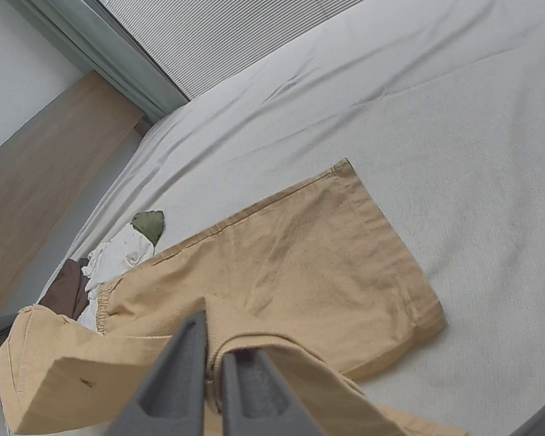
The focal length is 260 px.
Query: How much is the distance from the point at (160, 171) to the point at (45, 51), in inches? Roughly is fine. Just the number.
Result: 42
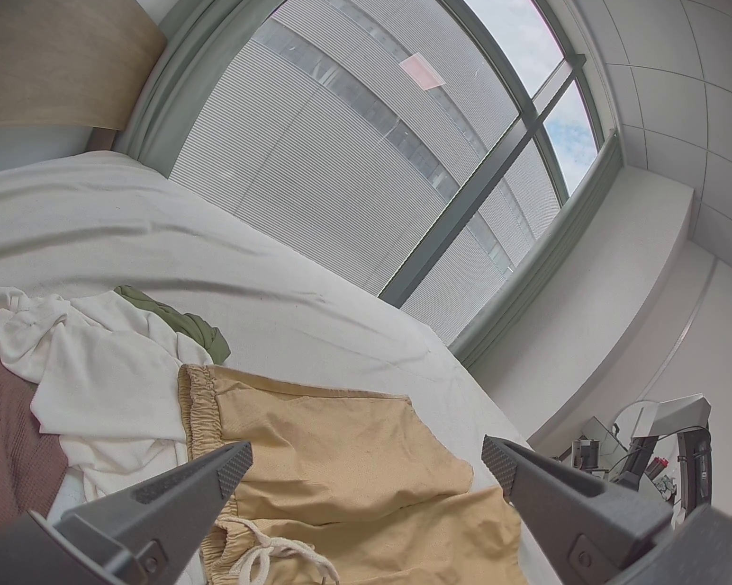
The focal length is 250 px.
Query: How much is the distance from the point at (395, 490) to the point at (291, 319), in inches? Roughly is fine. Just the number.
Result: 15
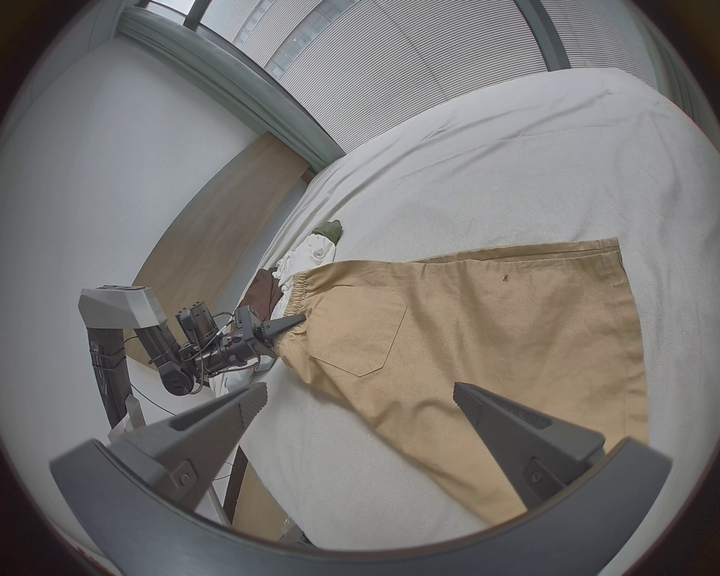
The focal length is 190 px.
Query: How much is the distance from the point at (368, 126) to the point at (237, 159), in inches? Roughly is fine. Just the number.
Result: 32
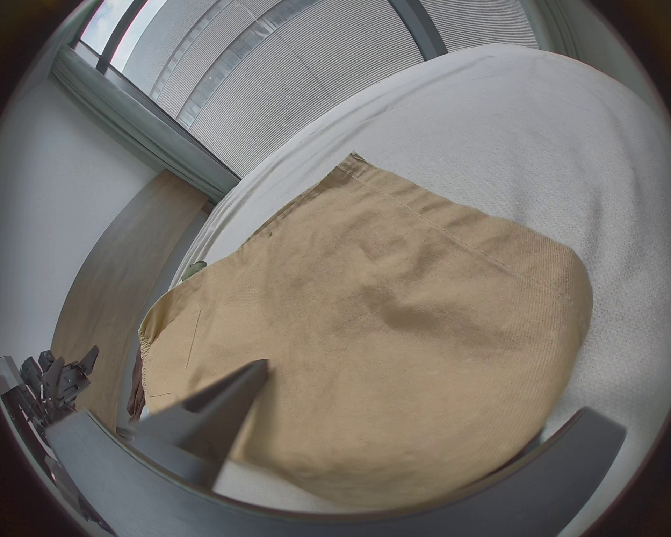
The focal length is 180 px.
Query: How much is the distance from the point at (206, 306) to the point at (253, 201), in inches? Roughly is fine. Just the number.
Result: 11
